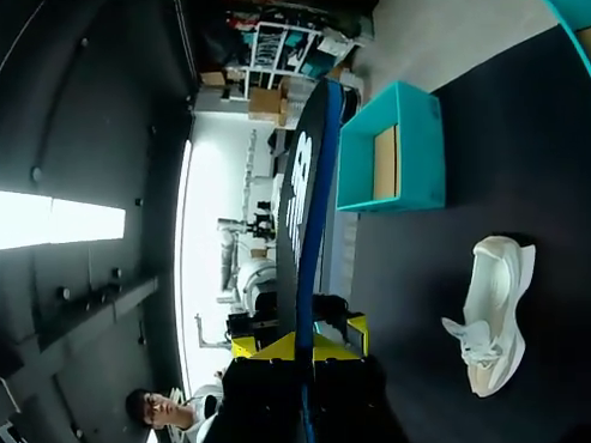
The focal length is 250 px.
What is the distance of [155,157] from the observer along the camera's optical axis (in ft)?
14.53

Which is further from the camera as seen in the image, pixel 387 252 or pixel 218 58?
pixel 218 58

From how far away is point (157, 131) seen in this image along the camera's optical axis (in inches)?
173.98

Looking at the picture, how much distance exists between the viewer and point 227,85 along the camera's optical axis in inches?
179.00

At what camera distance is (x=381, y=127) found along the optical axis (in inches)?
30.22

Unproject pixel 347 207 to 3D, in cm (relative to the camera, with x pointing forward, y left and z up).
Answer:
(74.8, -15.5, 4.2)

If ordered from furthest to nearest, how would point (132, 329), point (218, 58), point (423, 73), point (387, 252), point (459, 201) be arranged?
point (132, 329) → point (218, 58) → point (423, 73) → point (387, 252) → point (459, 201)

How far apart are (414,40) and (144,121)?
4506mm

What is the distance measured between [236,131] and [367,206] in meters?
4.57

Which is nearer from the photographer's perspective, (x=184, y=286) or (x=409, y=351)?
(x=409, y=351)

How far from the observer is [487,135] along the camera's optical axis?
38.3 cm

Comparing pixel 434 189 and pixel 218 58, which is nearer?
pixel 434 189

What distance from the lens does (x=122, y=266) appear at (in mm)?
3648

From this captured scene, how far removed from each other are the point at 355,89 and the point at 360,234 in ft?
4.12

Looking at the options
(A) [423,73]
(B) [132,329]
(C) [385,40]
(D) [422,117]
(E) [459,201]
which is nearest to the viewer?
(E) [459,201]

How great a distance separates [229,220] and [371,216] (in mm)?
1171

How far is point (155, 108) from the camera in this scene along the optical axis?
421.3 cm

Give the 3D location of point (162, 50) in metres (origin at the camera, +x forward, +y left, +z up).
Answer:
(2.801, 2.043, 2.653)

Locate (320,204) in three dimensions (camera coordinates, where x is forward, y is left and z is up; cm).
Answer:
(8.6, -0.9, 0.6)

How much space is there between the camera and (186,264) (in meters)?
4.55

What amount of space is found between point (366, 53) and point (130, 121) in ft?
12.32

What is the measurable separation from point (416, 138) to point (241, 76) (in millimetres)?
4462

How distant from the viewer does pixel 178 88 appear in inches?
157.19
